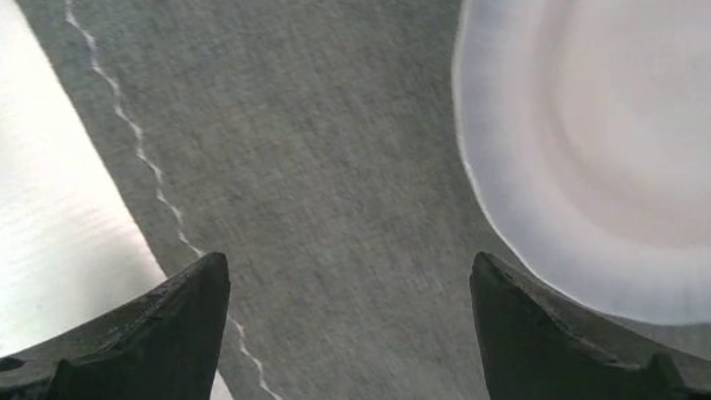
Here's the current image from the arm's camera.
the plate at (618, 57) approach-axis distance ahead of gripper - 11 centimeters
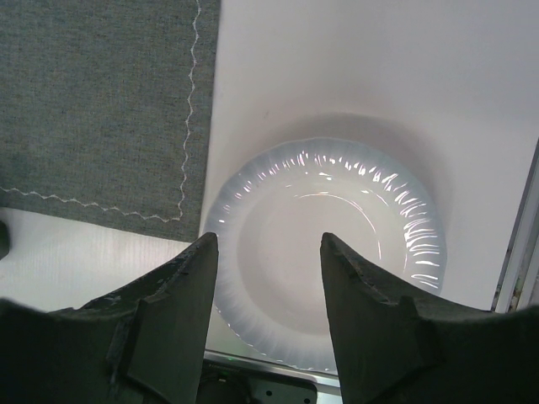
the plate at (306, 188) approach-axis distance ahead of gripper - 11 centimeters
